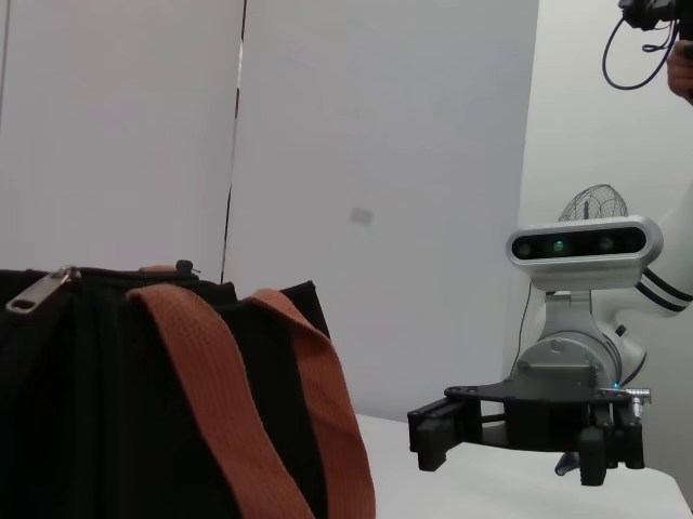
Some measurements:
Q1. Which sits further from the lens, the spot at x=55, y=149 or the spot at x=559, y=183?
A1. spot at x=559, y=183

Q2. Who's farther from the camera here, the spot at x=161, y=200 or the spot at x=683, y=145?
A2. spot at x=683, y=145

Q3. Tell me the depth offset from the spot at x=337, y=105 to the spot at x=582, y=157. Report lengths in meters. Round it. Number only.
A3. 0.9

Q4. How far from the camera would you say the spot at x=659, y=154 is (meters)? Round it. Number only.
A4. 1.7

